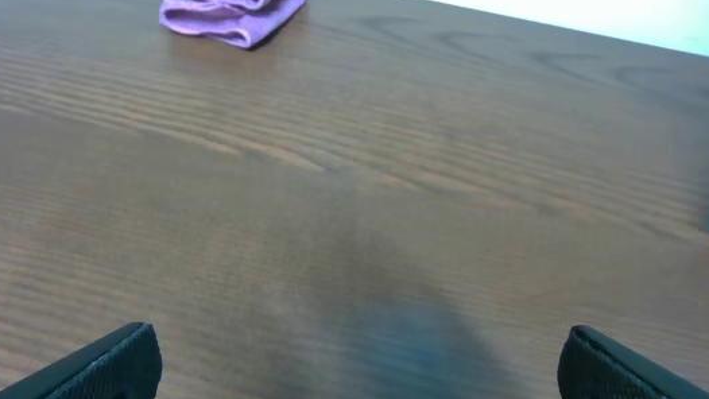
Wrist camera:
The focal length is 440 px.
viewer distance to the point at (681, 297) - 0.288m
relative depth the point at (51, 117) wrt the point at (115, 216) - 0.050m
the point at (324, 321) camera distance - 0.243m
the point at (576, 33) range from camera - 0.558m
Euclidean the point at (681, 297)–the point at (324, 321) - 0.238m
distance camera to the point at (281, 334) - 0.235m
